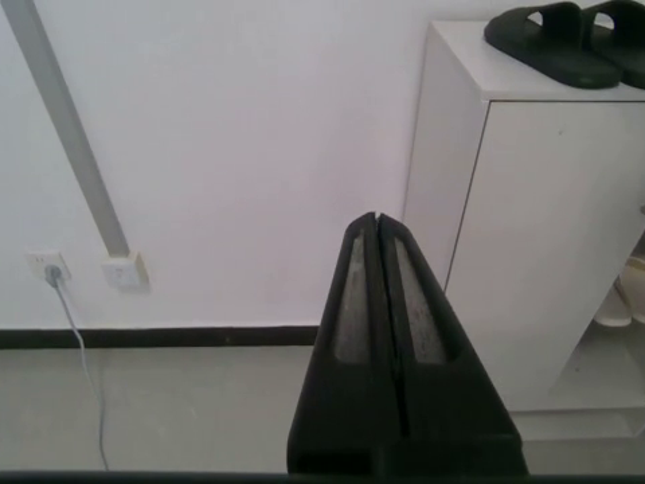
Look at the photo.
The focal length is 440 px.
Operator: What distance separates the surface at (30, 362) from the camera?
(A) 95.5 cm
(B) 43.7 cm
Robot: A
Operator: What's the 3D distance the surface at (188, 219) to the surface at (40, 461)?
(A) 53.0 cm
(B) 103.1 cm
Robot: A
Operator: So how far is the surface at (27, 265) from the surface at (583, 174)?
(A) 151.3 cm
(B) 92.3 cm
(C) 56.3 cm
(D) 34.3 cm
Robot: B
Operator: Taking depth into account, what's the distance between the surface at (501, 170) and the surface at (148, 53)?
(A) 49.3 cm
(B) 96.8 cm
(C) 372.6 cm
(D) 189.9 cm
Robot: A
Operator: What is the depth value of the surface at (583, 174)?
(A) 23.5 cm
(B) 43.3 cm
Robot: B
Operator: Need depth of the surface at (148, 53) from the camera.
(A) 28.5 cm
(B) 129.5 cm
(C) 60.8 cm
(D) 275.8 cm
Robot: C
